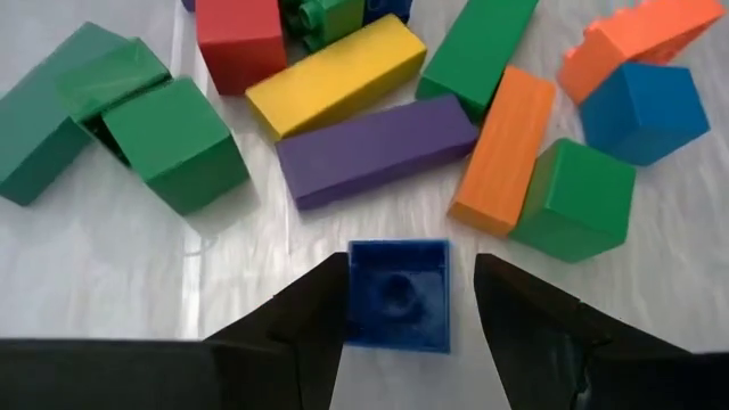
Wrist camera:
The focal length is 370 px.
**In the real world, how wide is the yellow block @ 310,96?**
Around 2.7 cm across.

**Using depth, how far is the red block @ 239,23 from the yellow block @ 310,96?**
Somewhere around 3.6 cm.

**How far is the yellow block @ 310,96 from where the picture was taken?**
Approximately 14.2 cm.

